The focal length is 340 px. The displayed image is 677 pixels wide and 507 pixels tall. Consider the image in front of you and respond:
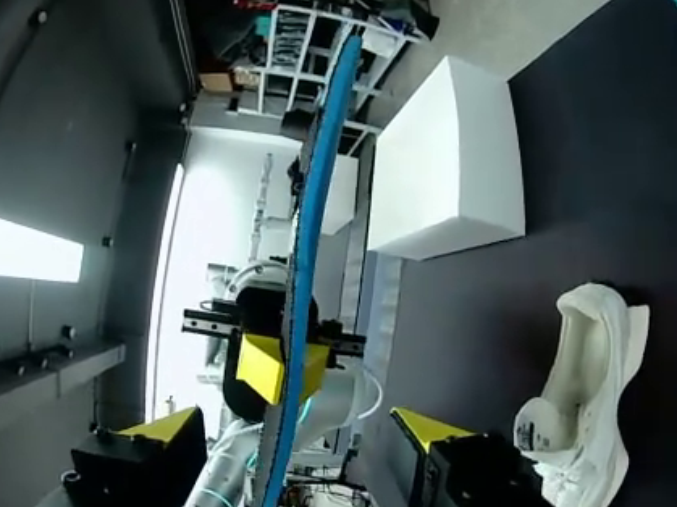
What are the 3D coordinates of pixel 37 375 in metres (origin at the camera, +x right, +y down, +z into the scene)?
(-2.591, 1.004, 1.937)

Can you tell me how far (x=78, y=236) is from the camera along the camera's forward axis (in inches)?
125.22

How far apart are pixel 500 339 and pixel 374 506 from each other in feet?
5.743

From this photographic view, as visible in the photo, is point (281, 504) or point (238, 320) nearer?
point (238, 320)

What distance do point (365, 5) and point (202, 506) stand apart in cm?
353.3

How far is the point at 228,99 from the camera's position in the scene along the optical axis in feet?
15.557

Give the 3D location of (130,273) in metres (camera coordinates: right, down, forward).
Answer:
(-2.982, 0.236, 4.225)

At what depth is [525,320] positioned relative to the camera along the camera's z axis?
1.495 ft

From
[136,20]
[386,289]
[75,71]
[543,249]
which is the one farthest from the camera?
[136,20]

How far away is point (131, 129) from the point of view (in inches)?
161.58

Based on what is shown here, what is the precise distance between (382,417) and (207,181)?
4.581 metres

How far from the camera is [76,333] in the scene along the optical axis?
324.0cm

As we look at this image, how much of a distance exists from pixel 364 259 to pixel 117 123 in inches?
164.50

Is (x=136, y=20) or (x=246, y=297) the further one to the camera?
(x=136, y=20)

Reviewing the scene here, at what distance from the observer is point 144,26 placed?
2678 millimetres

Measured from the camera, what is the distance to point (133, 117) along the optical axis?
4058 millimetres

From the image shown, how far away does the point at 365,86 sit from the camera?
3.899m

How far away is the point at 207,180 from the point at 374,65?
284.2cm

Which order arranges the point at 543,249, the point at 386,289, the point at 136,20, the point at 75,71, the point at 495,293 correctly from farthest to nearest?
the point at 136,20 > the point at 75,71 > the point at 386,289 > the point at 495,293 > the point at 543,249

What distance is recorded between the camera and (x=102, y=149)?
3384 millimetres

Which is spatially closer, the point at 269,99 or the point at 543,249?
the point at 543,249

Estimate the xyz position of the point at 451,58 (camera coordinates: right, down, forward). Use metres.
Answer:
(0.205, -0.341, 0.501)

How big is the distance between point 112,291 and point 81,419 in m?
1.954
